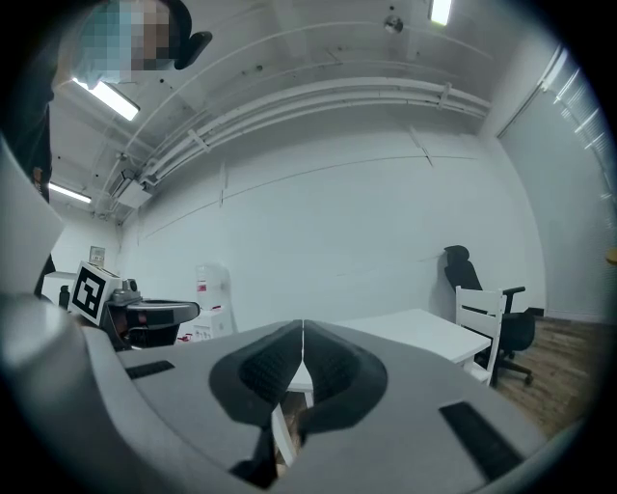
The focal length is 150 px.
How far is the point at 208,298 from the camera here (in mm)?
1178

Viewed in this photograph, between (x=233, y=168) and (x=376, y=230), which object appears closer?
(x=376, y=230)

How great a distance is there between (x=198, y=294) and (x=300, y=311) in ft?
3.245

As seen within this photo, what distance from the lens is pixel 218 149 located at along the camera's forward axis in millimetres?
1847

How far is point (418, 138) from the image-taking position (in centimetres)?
125.3

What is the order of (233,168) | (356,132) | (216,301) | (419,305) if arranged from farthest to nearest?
(233,168) > (356,132) > (216,301) > (419,305)

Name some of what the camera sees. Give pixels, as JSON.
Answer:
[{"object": "office chair", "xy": [465, 274]}]

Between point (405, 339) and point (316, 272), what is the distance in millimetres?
835

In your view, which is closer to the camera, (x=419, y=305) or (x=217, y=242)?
(x=419, y=305)

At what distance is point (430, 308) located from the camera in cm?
97.4

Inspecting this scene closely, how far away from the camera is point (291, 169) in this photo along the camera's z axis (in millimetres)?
1480

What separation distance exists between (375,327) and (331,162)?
150.7 cm

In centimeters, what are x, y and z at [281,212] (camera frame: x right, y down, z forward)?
(-24.0, -33.9, 140.6)

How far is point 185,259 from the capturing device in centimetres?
160.2

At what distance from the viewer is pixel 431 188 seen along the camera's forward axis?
3.726 ft

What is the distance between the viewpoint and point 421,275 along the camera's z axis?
1.043 m

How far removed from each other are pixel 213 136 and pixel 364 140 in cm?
174.2

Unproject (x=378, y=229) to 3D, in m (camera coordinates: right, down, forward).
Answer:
(0.626, -0.157, 1.190)
